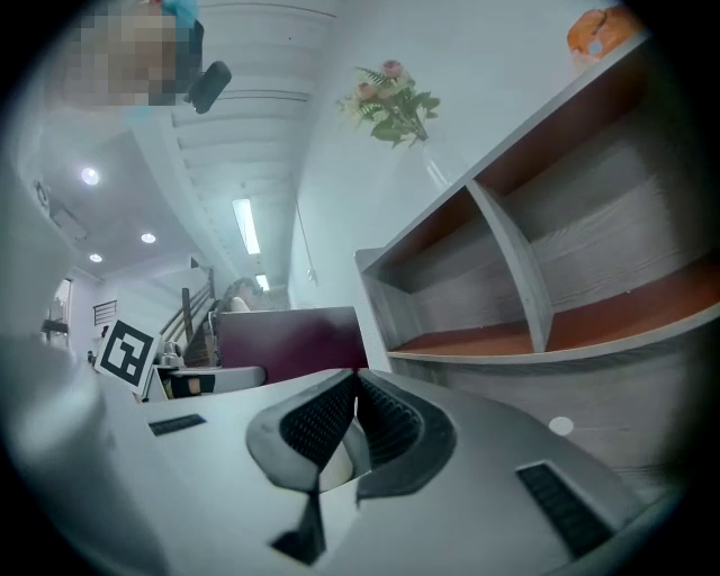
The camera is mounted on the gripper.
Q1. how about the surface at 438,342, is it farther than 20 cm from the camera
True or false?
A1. True

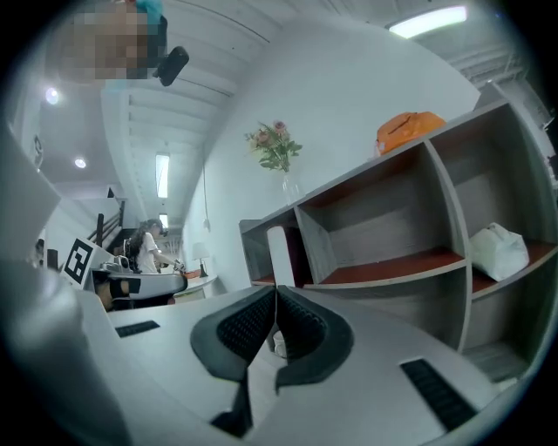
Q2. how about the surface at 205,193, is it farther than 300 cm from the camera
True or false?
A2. False

